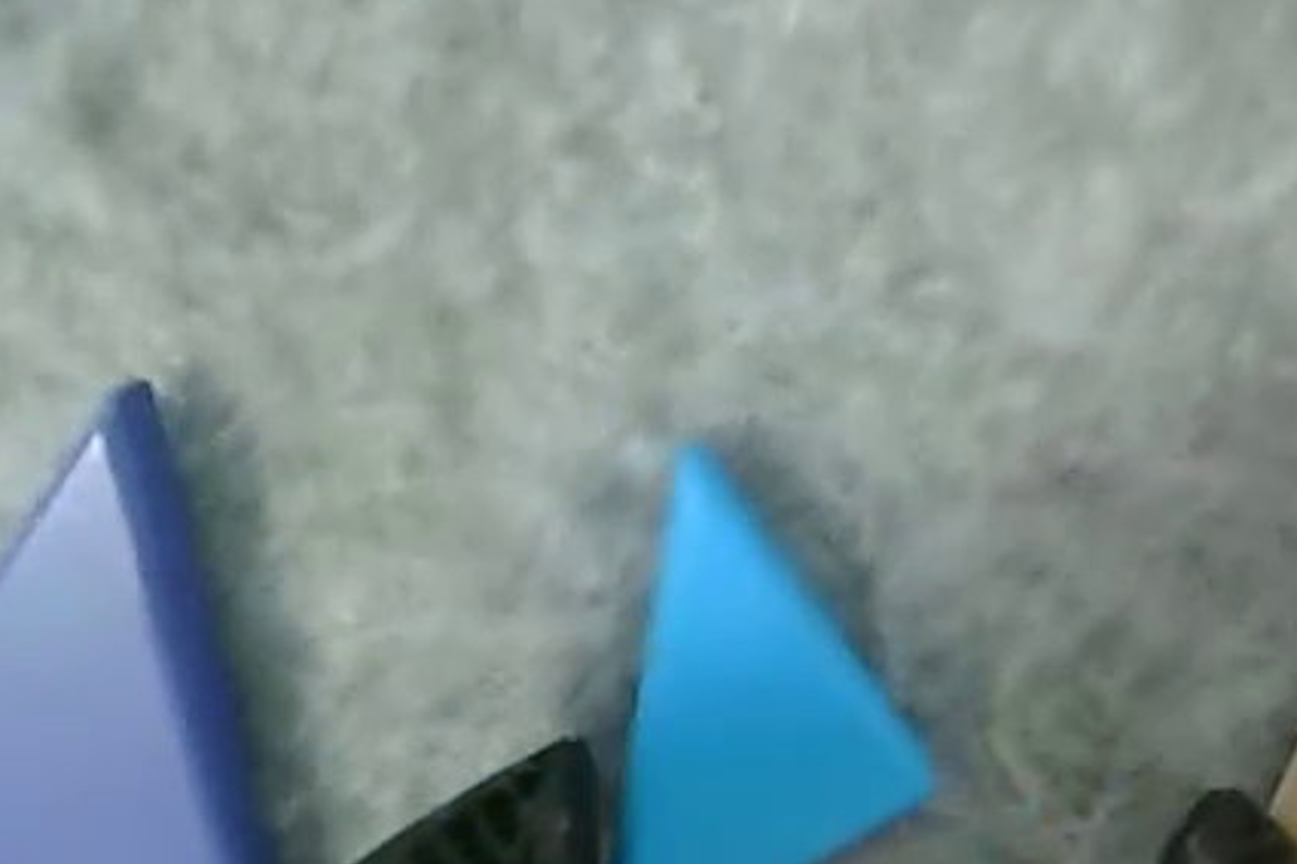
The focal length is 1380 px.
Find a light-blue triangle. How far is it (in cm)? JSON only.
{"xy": [773, 752], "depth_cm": 12.9}
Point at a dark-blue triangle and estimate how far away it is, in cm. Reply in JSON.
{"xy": [53, 786], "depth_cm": 13.4}
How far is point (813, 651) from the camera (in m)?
0.126
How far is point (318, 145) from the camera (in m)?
0.127
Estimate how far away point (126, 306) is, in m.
0.130
